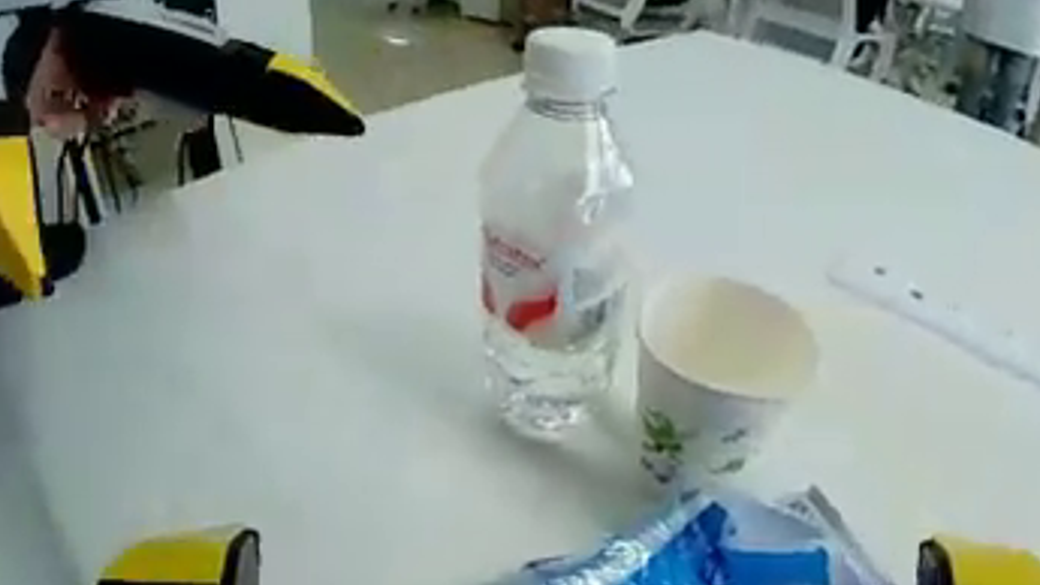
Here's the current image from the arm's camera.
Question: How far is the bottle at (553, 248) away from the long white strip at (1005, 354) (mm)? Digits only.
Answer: 330

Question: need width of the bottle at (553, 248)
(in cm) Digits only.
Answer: 5.3

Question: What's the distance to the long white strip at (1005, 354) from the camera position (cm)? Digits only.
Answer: 35.6

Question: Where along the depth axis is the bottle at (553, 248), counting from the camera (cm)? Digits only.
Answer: 22.4

